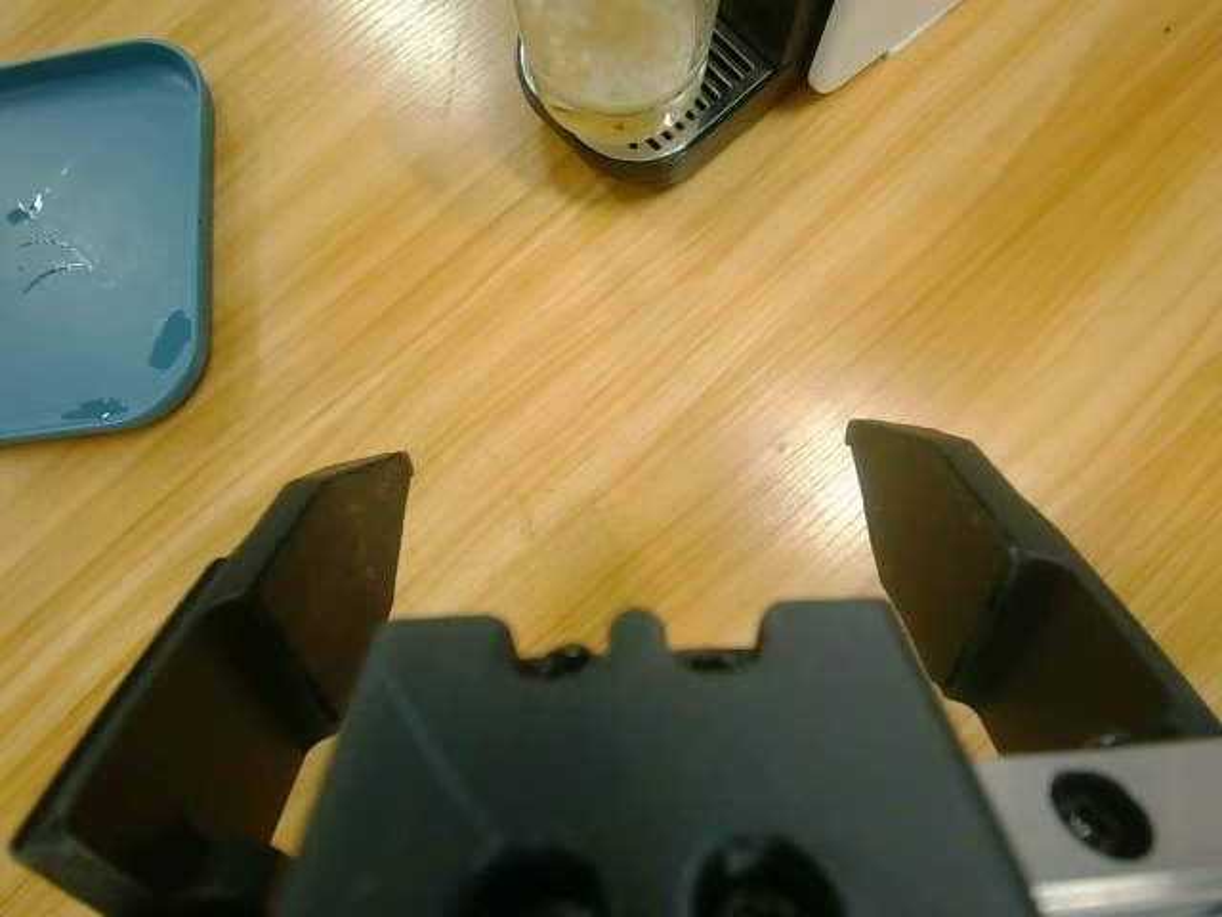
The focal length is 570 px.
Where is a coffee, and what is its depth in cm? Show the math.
Pixel: (621, 128)
Endpoints: (531, 71), (701, 71)
Size in the image = 701 - 531 = 170 px
True size: about 5.9 cm
Depth = focal length * true size / size in the image = 570 * 5.9 / 170 = 19.8 cm
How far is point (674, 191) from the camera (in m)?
0.235
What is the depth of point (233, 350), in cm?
22.5
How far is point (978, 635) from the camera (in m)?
0.079
